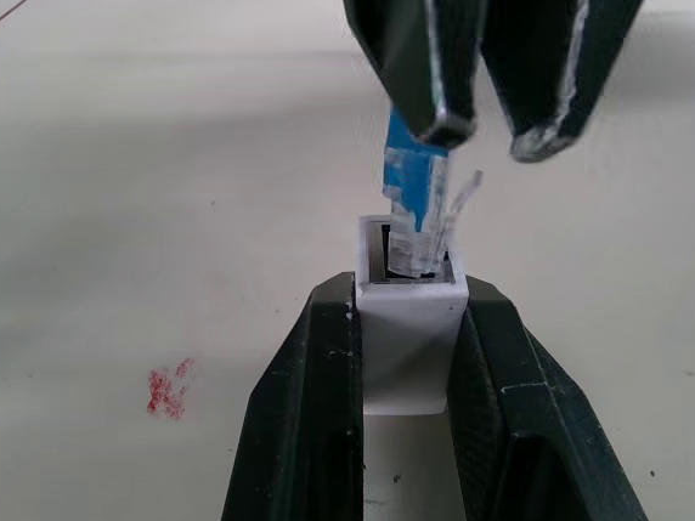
Next, the distance between the white coupler at pixel (412, 326) and the surface at (423, 259).
1.1 centimeters.
Which is farther from the spot the photo was taken from, the surface at (37, 372) or the white coupler at pixel (412, 326)?
[A] the white coupler at pixel (412, 326)
[B] the surface at (37, 372)
B
Tell me: the surface at (12, 369) or the surface at (448, 397), which is nearer the camera?
[A] the surface at (12, 369)
[B] the surface at (448, 397)
B
